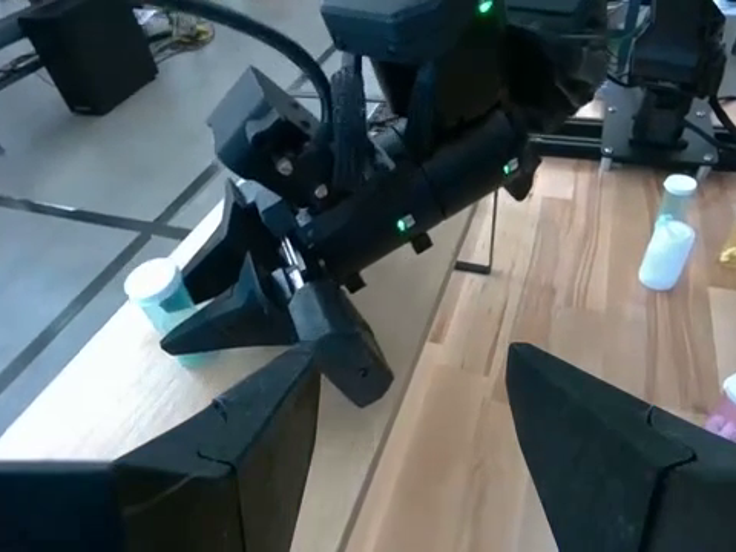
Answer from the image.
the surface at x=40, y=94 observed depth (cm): 337.3
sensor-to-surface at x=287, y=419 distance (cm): 7.7
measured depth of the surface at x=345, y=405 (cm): 25.1
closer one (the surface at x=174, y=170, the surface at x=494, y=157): surface at x=494, y=157
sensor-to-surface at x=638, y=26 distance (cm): 51.6
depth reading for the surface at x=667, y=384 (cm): 39.3
